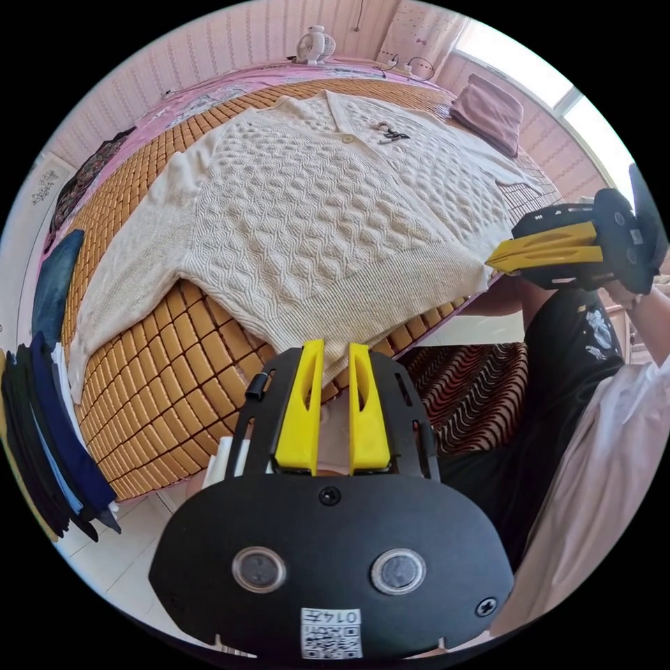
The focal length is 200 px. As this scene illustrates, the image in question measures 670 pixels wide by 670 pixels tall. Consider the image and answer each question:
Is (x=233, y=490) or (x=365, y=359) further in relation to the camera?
(x=365, y=359)

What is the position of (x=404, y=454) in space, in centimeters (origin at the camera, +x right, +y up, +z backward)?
(2.4, -4.0, -6.1)

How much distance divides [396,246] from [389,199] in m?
0.064

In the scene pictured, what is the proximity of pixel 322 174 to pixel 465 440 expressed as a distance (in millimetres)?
391

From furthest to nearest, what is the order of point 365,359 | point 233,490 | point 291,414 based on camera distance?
point 365,359 → point 291,414 → point 233,490

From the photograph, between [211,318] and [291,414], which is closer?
[291,414]

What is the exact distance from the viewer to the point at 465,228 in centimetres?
19.6

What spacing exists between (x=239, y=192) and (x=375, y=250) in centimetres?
17.1

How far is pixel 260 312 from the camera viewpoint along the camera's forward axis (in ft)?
0.526

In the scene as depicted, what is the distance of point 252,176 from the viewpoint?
0.575ft

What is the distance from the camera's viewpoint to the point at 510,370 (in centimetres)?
22.3

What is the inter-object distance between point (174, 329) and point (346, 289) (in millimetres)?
177

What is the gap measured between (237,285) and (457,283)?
0.744 feet

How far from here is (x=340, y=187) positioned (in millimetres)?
182

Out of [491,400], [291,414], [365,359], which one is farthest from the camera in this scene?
[491,400]

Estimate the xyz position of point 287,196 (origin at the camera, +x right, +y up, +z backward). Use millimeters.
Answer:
(-54, 160, -177)

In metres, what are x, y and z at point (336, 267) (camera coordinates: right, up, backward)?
(0.000, 0.069, -0.173)

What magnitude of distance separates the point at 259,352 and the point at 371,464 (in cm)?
13.7

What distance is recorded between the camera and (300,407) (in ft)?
0.258

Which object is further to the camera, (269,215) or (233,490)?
(269,215)

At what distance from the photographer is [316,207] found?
0.179 m

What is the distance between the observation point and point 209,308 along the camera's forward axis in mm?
165

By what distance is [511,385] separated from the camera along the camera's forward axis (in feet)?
0.682
